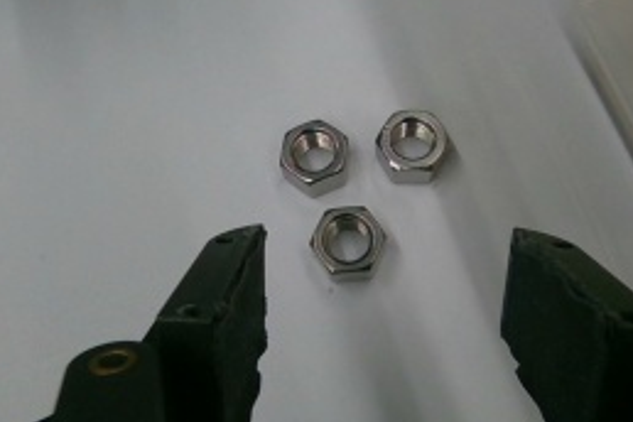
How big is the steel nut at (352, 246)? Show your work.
Actual size ≈ 2.2 cm
Opposite edges: (327, 215), (371, 270)
Size in the image = √((371 − 327)² + (270 − 215)²) = 70 px
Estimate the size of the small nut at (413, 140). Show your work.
Actual size ≈ 2.3 cm
Opposite edges: (413, 111), (413, 182)
Size in the image = 182 − 111 = 71 px
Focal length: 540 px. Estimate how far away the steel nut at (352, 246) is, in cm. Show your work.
Depth = focal length × actual size / size in the image = 540 × 2.2 / 70 = 17.0 cm
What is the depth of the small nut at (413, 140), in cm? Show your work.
Depth = focal length × actual size / size in the image = 540 × 2.3 / 71 = 17.5 cm
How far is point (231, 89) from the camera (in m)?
0.193
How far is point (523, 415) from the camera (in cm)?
15.2
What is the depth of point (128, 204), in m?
0.181
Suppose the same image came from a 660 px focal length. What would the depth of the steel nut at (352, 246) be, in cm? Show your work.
Depth = focal length × actual size / size in the image = 660 × 2.2 / 70 = 20.7 cm
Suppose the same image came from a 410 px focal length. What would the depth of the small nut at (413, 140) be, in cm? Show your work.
Depth = focal length × actual size / size in the image = 410 × 2.3 / 71 = 13.3 cm
